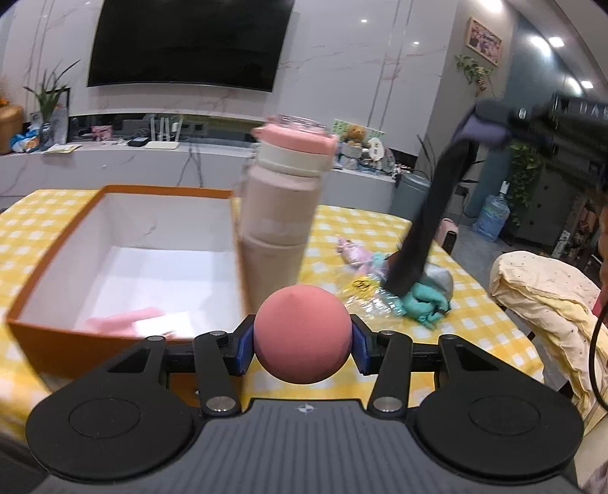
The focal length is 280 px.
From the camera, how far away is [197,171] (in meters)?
1.437

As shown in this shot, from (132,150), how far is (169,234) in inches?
49.10

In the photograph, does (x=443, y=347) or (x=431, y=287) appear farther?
(x=431, y=287)

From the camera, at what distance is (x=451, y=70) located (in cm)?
159.1

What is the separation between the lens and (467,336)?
1.338 feet

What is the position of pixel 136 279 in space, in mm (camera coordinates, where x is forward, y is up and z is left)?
(354, -36, 242)

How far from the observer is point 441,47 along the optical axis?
4.849 ft

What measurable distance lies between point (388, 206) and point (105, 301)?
176.5 cm

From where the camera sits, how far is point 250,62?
130.2 centimetres

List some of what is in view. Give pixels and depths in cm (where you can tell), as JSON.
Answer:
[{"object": "limp dark cloth", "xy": [429, 224]}, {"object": "pink sponge ball", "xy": [303, 334], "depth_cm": 11.7}, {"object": "orange box", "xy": [125, 334]}]

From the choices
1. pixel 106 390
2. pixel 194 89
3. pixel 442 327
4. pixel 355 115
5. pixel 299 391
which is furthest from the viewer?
pixel 355 115

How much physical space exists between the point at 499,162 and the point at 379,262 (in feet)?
8.093

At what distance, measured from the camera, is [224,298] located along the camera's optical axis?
0.368 meters

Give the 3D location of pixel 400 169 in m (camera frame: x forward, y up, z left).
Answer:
(1.837, 0.590, -0.668)

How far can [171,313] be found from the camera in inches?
12.75

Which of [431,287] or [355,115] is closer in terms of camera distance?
[431,287]

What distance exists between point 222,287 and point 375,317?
22.9cm

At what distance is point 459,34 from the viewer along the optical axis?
55.89 inches
